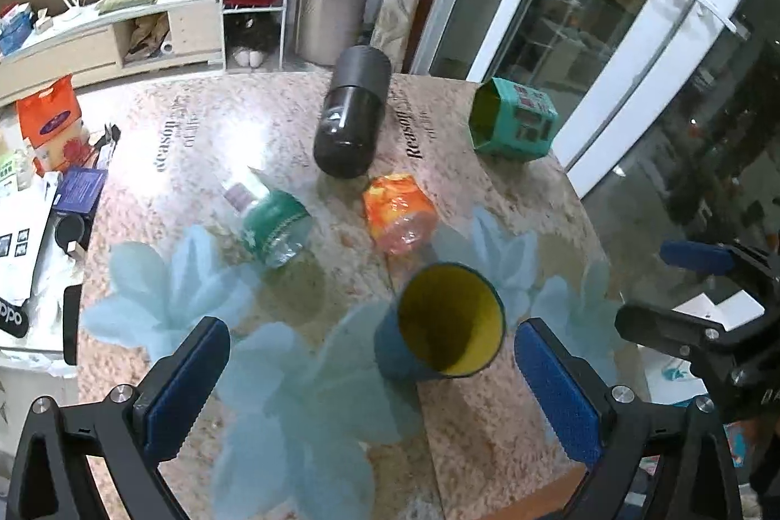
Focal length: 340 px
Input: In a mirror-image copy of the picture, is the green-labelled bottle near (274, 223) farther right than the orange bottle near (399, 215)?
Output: yes
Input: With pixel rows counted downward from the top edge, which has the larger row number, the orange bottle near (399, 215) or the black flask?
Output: the orange bottle
